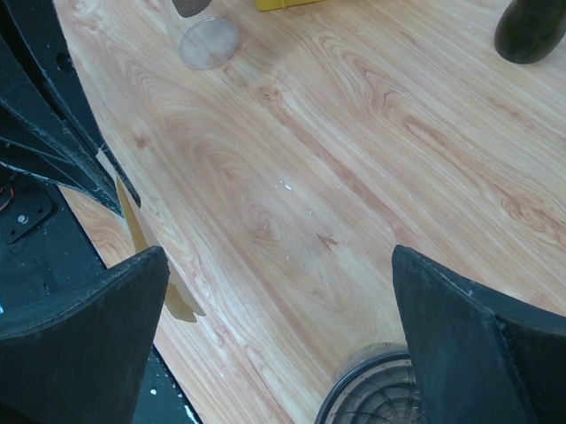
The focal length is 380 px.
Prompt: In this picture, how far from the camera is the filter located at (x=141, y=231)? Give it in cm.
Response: 19.9 cm

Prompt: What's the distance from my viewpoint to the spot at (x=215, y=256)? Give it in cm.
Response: 40.5 cm

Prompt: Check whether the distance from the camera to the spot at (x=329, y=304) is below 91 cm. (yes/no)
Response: yes

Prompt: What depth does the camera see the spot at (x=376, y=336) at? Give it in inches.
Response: 13.9 in

